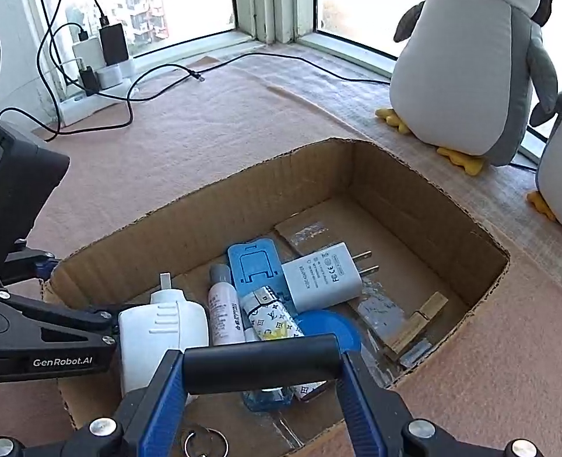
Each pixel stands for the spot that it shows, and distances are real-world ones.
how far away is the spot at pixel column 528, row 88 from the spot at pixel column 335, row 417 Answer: About 37.1 centimeters.
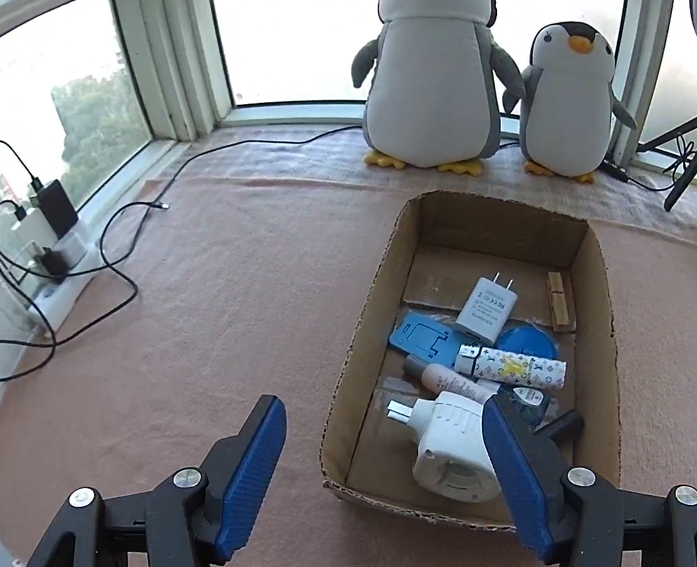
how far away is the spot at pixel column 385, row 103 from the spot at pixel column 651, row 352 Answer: About 40.3 centimeters.
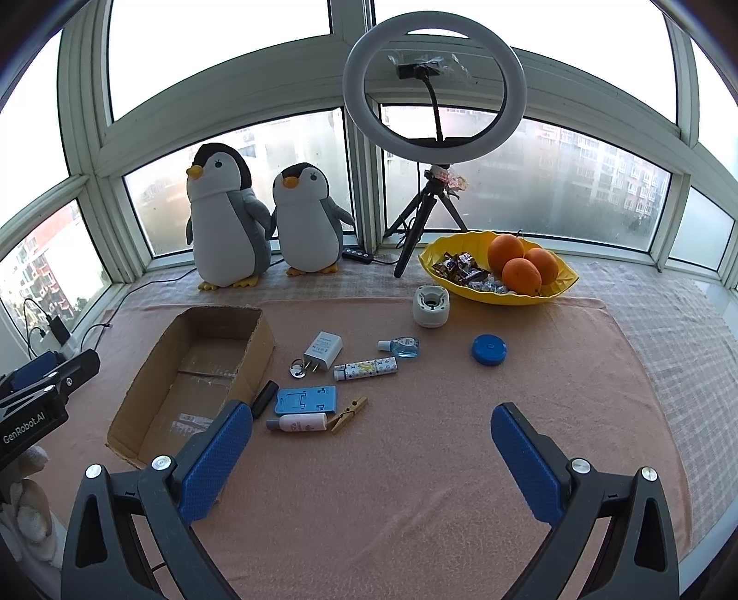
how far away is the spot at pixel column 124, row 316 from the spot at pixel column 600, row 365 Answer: About 98.7 centimeters.
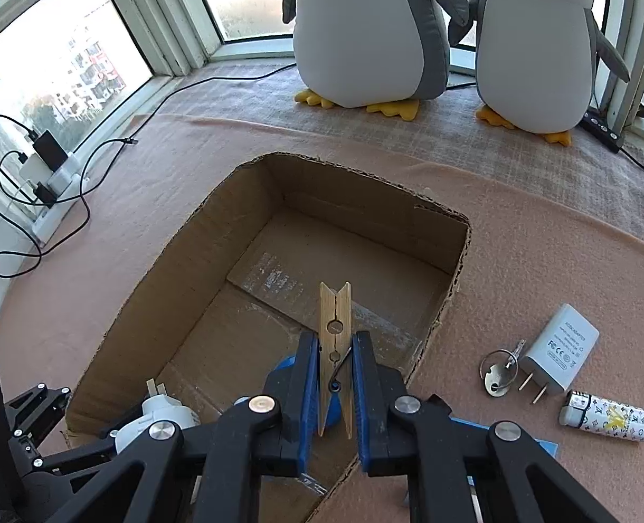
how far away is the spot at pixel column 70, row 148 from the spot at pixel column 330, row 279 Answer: About 56.8 centimeters.
